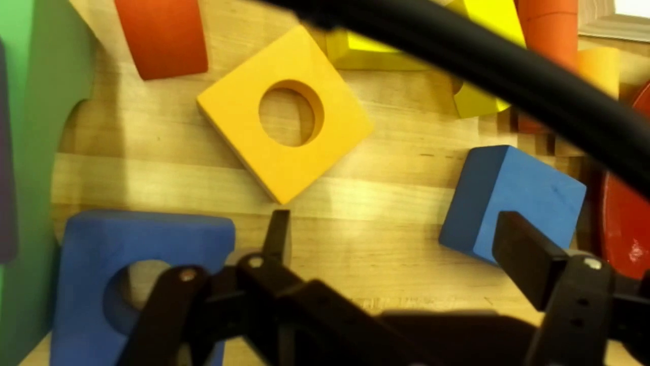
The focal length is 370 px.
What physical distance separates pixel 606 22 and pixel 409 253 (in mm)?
234

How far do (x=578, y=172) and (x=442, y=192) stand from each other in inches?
5.25

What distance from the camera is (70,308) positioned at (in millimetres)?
169

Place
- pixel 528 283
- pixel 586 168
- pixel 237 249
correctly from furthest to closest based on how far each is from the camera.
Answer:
pixel 586 168 → pixel 237 249 → pixel 528 283

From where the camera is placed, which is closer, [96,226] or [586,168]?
[96,226]

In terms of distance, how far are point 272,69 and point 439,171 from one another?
14.2cm

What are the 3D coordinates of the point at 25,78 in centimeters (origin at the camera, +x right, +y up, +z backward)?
(-10.7, 3.7, -13.3)

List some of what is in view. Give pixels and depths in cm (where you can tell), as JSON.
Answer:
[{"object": "red plate", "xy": [625, 224], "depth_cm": 32.8}, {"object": "holed blue block", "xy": [157, 239], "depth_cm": 18.1}, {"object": "cable", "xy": [456, 43]}, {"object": "yellow block", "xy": [479, 102], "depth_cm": 25.0}]

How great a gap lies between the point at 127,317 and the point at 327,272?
11.8cm

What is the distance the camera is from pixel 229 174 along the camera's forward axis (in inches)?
8.94

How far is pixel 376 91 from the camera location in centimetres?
25.8

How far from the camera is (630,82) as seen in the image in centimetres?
33.0

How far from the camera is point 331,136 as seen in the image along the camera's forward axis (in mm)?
221

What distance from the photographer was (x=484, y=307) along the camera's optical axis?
0.954ft

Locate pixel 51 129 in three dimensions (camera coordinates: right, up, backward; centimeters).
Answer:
(-11.7, 2.3, -15.9)

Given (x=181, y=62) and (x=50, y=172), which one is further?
(x=181, y=62)

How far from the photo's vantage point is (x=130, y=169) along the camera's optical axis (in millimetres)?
210

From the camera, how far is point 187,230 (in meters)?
0.185
